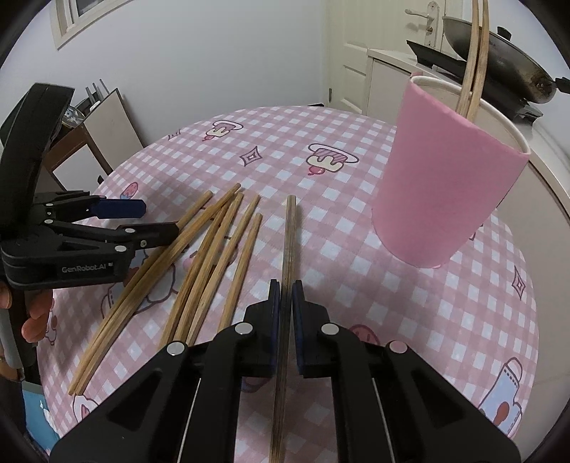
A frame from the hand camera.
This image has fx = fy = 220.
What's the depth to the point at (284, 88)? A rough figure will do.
Approx. 52 inches.
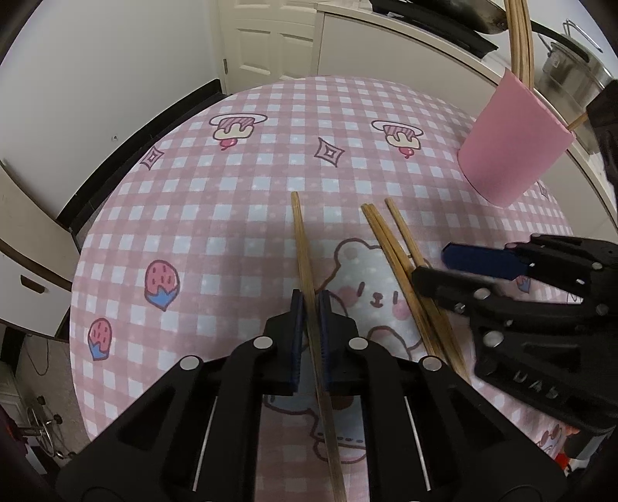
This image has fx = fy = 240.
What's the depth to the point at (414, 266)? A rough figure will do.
Approx. 6 inches.
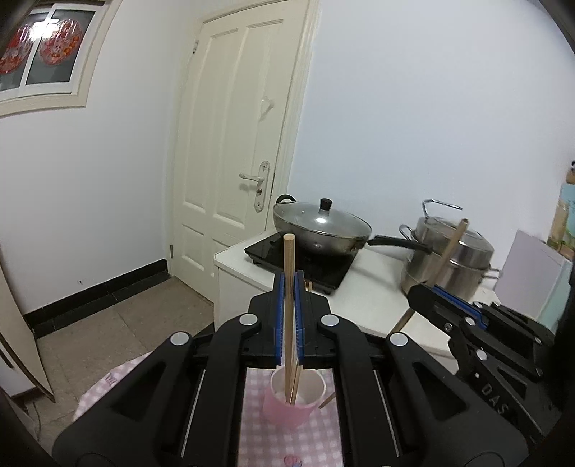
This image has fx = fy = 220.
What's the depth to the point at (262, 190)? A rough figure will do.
Approx. 42 inches.
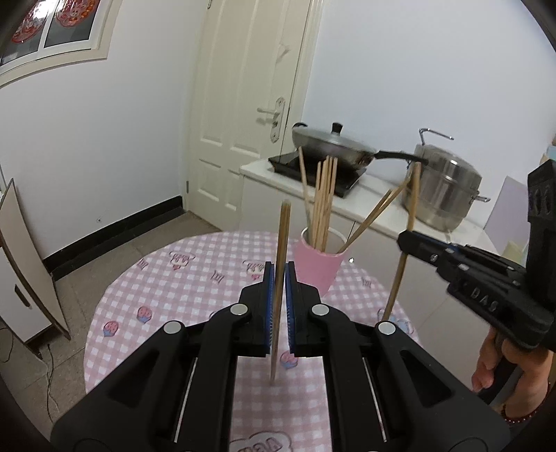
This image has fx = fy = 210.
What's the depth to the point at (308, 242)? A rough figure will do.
Approx. 15 inches.
